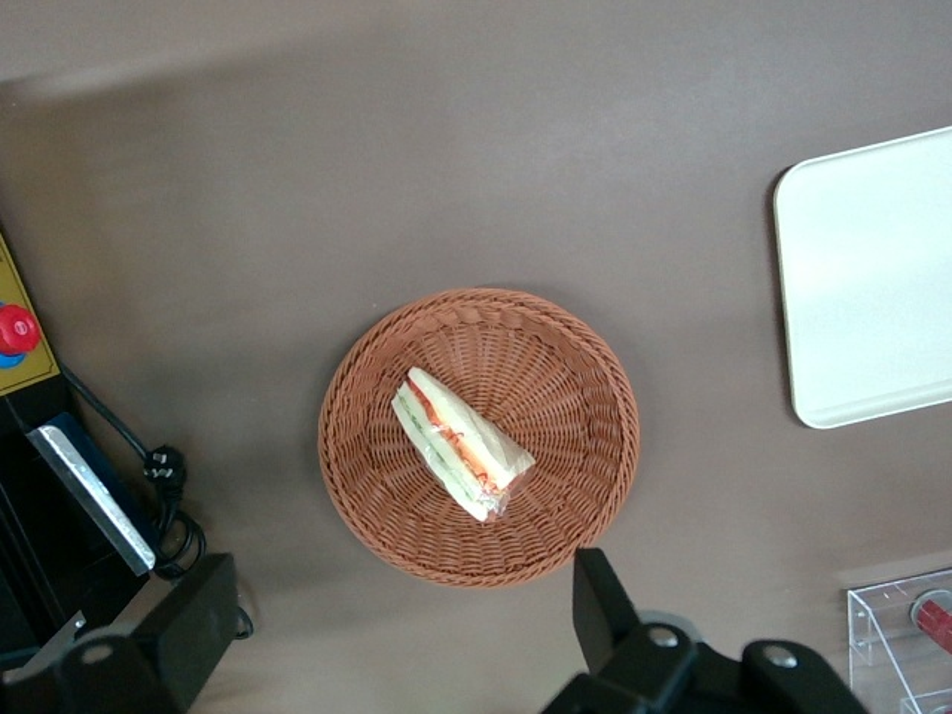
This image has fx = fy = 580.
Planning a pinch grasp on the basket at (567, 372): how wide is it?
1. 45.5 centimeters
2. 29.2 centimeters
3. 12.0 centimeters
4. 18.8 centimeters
2
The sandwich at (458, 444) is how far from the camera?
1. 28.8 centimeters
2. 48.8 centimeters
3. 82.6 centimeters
2
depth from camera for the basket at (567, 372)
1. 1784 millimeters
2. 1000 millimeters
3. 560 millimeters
3
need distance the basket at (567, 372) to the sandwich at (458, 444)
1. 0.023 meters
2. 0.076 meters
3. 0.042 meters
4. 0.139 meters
4
